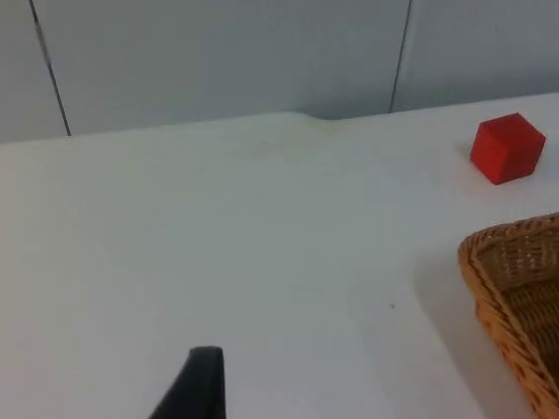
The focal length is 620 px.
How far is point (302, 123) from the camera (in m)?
0.750
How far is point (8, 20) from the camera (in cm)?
63.2
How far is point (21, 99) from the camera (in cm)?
69.9
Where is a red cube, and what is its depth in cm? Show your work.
Position in the image: (506, 148)
Edges: (481, 123), (531, 173)
Size in the image = √((531 - 481)² + (173 - 123)²) = 71 px
True size ≈ 7.6 cm
Distance from the camera = focal length · true size / size in the image = 620 · 7.6 / 71 = 66.4 cm
